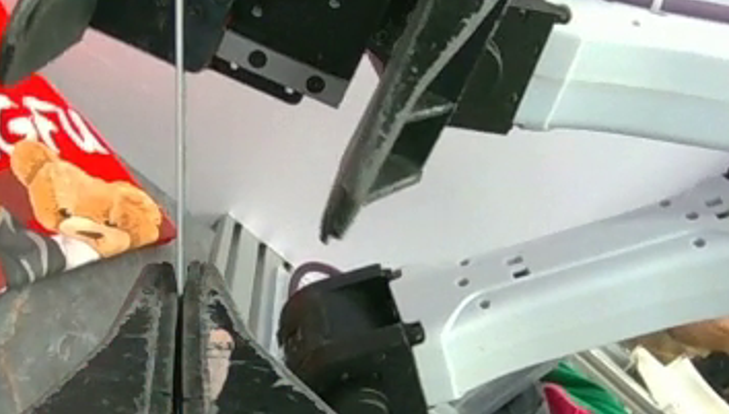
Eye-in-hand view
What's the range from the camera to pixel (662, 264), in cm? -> Somewhere near 47.6 cm.
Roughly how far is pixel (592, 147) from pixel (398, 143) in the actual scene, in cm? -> Estimated: 55.9 cm.
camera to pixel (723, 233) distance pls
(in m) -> 0.480 m.
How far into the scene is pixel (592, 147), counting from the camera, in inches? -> I'd estimate 31.3 in.
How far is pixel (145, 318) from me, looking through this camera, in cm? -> I'd say 11.1 cm.
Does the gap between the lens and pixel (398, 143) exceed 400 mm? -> No
